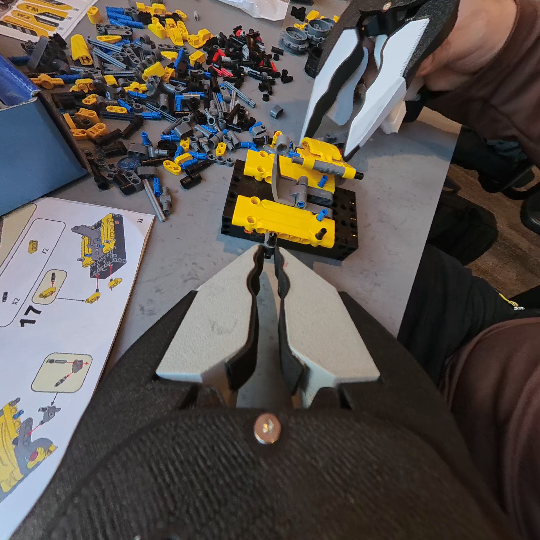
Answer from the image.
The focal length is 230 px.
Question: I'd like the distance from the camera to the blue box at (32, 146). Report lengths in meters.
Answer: 0.131 meters

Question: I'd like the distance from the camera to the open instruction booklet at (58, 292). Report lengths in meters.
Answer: 0.135 meters

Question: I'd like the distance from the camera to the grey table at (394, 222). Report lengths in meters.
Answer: 0.228 meters

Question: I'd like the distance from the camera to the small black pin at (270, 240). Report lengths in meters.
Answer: 0.142 meters

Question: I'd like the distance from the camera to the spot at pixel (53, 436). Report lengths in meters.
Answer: 0.106 meters

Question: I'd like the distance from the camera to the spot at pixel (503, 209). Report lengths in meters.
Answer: 1.445 meters

